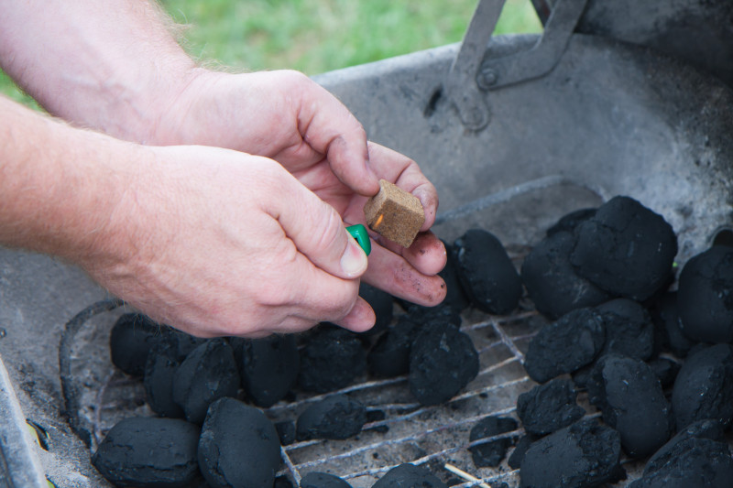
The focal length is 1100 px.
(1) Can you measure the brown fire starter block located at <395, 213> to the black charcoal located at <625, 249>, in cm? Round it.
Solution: 16 centimeters
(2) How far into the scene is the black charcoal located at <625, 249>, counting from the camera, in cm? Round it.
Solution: 63 centimeters
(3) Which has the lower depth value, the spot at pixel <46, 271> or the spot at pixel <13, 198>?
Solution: the spot at pixel <13, 198>
